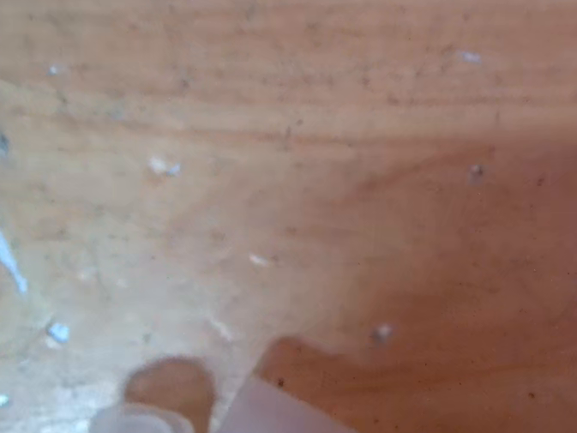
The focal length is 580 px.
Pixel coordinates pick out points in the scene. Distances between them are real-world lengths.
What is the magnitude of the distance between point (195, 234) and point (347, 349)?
0.030 metres

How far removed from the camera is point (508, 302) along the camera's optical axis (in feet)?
0.292

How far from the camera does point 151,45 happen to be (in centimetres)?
9.4

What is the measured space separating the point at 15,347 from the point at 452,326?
0.071m

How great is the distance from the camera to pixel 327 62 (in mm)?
89

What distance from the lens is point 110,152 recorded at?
0.097 m

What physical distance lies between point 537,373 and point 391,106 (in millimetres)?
48

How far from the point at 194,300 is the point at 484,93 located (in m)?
0.056

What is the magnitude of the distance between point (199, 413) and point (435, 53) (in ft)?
0.220

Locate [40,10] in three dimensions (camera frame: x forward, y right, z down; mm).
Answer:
(96, -37, -30)

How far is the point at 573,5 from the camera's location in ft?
0.267

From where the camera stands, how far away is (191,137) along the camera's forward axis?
9.5cm

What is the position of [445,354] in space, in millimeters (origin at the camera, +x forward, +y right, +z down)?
(92, 26, 21)

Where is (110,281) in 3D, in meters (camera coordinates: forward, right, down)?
(0.100, -0.027, 0.010)

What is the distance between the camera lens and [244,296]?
0.097 meters

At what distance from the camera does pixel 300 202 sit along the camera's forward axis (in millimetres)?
93

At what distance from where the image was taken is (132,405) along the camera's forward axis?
0.334ft

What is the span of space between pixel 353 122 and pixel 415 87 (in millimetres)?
11
